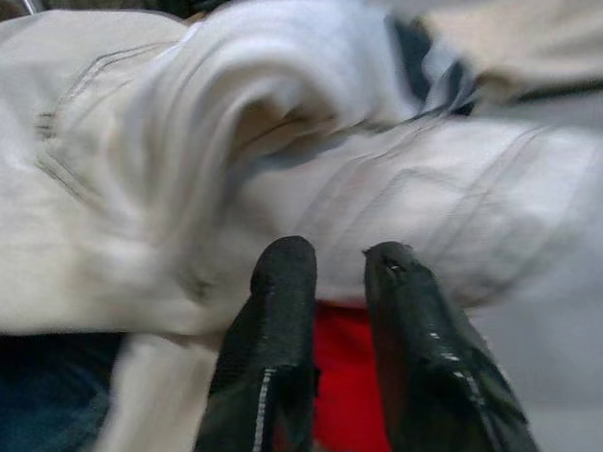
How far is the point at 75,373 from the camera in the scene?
0.584 feet

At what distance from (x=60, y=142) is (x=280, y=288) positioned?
0.528 feet

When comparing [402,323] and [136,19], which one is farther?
[136,19]

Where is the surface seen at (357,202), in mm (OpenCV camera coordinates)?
(18, -7, 127)

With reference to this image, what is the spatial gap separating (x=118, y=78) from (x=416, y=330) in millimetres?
199

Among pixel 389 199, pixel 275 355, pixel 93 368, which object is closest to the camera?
pixel 275 355

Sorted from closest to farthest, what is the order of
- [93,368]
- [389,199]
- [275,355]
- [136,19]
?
[275,355]
[389,199]
[93,368]
[136,19]

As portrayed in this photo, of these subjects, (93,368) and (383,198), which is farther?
(93,368)

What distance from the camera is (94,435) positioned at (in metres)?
0.164

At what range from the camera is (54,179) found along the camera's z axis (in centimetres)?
17.5

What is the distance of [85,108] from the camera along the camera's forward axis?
0.608 feet

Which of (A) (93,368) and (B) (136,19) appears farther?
(B) (136,19)

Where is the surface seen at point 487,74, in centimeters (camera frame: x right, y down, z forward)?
(18.9, -15.4, 39.5)

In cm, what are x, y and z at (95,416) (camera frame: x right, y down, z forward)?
(-8.9, 8.2, 16.8)

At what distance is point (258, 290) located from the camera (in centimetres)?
7.4

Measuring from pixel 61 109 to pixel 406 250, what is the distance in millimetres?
187

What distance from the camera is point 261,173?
12.8cm

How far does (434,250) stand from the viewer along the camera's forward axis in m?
0.119

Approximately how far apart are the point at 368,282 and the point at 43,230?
0.142 metres

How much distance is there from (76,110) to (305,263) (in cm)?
16.3

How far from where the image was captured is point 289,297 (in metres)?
0.071

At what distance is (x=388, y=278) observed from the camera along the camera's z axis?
7.9 centimetres
